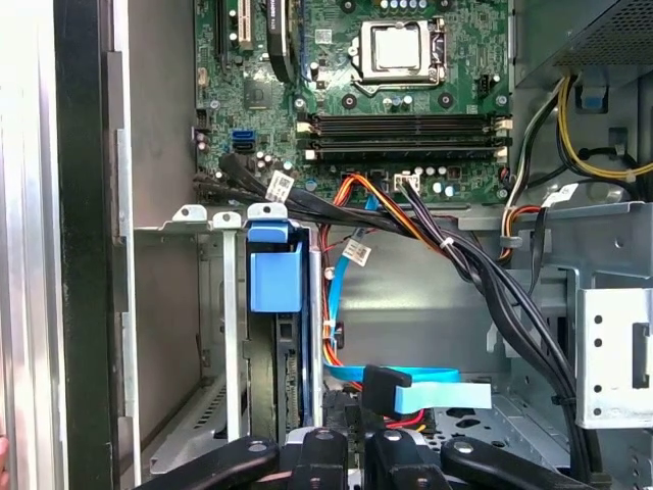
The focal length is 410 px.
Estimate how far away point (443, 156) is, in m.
0.305
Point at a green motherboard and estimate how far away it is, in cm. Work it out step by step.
Location: (243, 99)
Edge pixels: (196, 102), (508, 102)
Size in pixels = 508 - 196 = 312 px
Physical size ≈ 24.6 cm
Distance = focal length × physical size / size in pixels = 410 × 24.6 / 312 = 32.3 cm
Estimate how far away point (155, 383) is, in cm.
23.7
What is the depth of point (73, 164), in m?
0.161
